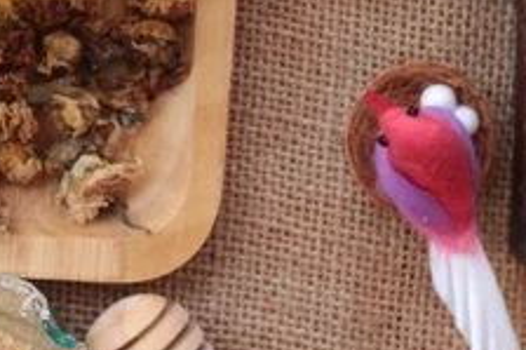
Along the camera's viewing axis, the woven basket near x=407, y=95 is 66.4 centimeters out.
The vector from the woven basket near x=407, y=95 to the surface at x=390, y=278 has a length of 5.1 centimeters.
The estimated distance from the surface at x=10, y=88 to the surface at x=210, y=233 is 6.6 centimeters.
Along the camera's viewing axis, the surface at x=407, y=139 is 63.9 centimeters out.
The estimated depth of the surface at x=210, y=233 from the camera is 66.2 centimeters.
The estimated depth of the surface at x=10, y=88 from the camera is 65.0 centimeters.
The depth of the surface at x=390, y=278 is 67.4 centimeters.
